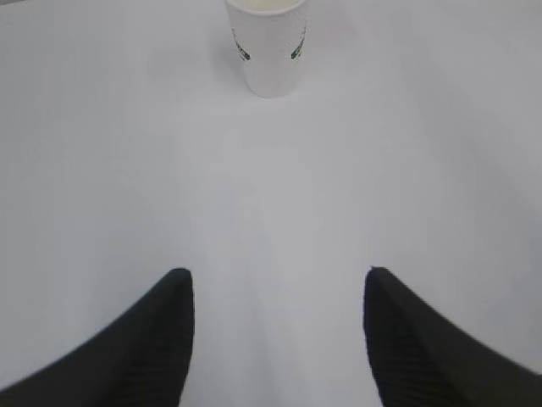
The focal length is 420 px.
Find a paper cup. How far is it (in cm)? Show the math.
Location: (269, 47)
Edge pixels: (236, 49), (302, 49)
Size in pixels = 302 - 236 = 66 px
Physical size ~ 6.4 cm
Depth = focal length * physical size / size in pixels = 420 * 6.4 / 66 = 40.7 cm
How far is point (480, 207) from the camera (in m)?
0.372
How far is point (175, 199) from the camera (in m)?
0.393
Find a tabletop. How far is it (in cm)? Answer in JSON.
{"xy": [271, 195], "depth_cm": 39.0}
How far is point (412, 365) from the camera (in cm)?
8.3
